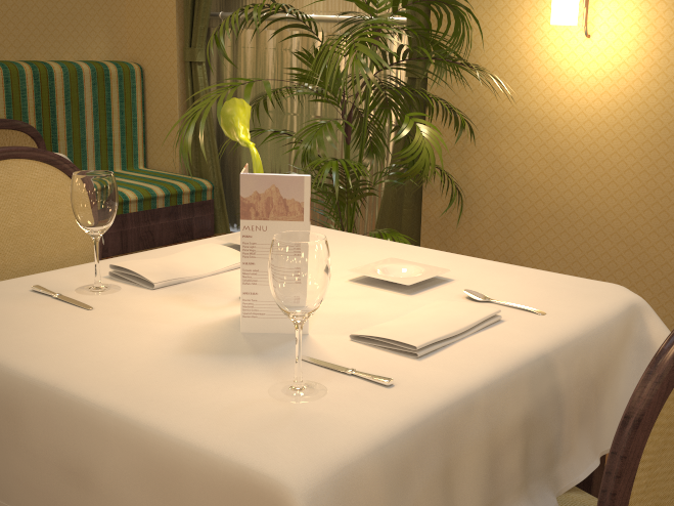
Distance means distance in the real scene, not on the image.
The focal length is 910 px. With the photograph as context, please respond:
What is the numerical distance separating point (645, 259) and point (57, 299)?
9.63 feet

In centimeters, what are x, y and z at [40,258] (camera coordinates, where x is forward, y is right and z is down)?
(233, -74, 1)

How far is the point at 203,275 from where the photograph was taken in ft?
6.23

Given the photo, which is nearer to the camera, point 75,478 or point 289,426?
point 289,426

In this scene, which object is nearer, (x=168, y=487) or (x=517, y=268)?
(x=168, y=487)

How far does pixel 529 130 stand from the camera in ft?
13.9

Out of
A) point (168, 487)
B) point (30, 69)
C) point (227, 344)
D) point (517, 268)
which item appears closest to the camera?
point (168, 487)

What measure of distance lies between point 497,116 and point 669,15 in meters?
0.93

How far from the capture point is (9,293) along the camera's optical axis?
177 cm

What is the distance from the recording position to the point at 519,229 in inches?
171

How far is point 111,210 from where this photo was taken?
1.75 metres

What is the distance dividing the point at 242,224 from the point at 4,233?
98 cm

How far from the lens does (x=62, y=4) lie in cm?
557

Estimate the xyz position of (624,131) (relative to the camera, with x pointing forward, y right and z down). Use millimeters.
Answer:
(3933, 1271, -537)

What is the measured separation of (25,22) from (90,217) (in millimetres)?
4114

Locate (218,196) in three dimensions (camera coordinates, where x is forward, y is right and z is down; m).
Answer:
(5.76, -0.74, -0.36)

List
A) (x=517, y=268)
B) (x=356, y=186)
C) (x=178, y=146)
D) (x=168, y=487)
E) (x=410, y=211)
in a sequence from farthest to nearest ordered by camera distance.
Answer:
(x=178, y=146)
(x=410, y=211)
(x=356, y=186)
(x=517, y=268)
(x=168, y=487)

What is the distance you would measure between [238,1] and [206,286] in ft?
13.5

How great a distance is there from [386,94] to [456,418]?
3377 mm

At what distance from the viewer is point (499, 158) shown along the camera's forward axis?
4.36m

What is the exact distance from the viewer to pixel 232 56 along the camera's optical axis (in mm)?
5661

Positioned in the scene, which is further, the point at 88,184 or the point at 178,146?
the point at 178,146

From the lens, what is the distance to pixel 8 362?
142 centimetres
